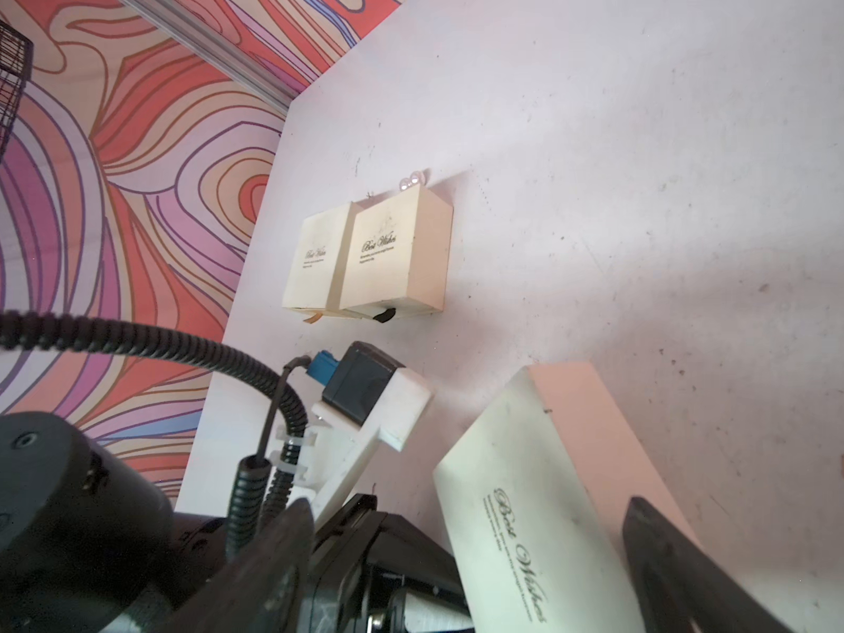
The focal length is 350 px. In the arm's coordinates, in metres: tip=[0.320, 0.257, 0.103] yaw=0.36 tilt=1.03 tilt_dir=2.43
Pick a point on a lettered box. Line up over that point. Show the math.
Lettered box: at (525, 520)
Going straight down, the gripper lands at: (524, 510)
Offset right in the image ≈ -0.001 m
Offset up in the image ≈ -0.003 m
Image right, in the arm's axes = (cos(yaw), sin(yaw)) = (cos(0.36), sin(0.36)) = (0.936, 0.352)
Image up, in the arm's axes = (-sin(yaw), cos(yaw)) = (-0.352, 0.936)
Move = offset right × image right + offset up × image up = -0.001 × (0.936, 0.352) + (-0.003) × (-0.352, 0.936) = (0.000, -0.003) m
Goal = tip + move = (0.320, 0.257) + (0.000, -0.003) = (0.320, 0.254) m
Distance to move = √(0.000² + (-0.003)²) = 0.003 m
Lined up to begin with (within 0.02 m)? 0.003 < 0.02, so yes
